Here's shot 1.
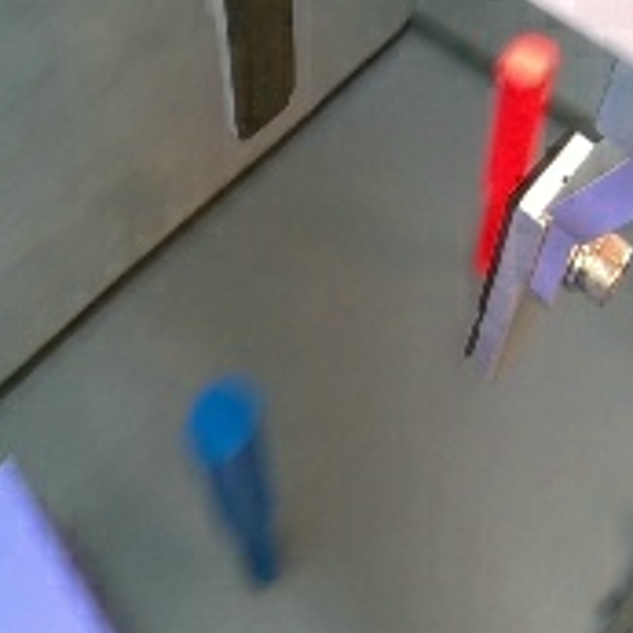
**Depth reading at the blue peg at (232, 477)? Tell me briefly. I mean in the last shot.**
17.7 cm from the camera.

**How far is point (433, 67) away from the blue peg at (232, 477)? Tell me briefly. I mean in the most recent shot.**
Around 32.2 cm, point to point.

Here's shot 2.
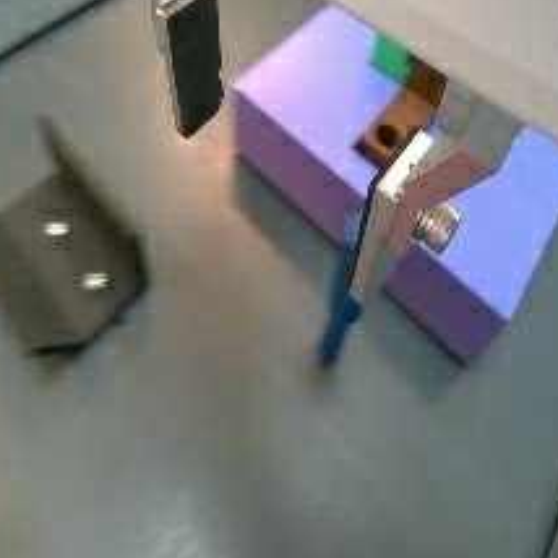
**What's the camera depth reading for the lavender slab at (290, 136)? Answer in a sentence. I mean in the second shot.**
It's 30.3 cm away.

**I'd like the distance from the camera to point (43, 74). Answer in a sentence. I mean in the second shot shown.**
Its depth is about 38.7 cm.

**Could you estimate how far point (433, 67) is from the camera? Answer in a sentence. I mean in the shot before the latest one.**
I'd estimate 42.3 cm.

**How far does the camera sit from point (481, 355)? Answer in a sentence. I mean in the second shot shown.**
It's 30.1 cm away.

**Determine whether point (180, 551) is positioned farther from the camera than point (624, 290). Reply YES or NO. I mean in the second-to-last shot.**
NO.

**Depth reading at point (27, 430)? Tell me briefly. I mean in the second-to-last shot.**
About 29.6 cm.

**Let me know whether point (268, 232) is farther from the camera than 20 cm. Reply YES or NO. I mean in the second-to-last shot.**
YES.

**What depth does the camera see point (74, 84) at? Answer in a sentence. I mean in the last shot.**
I'd estimate 38.4 cm.

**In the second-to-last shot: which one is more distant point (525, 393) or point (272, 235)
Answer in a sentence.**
Point (272, 235) is the more distant one.

